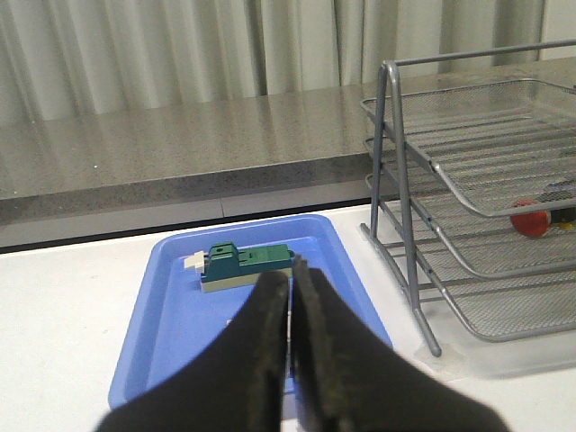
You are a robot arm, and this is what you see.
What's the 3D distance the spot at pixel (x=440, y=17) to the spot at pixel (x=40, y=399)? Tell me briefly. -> Roughly 1.24 meters in a straight line.
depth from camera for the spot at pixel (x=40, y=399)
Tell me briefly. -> Estimated at 0.45 meters.
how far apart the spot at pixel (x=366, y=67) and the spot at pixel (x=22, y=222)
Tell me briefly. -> Roughly 0.95 meters.
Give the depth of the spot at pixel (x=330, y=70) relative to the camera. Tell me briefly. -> The camera is 1.27 meters from the spot at pixel (x=330, y=70).
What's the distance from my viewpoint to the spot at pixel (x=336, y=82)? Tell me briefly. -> 1.29 meters or so.
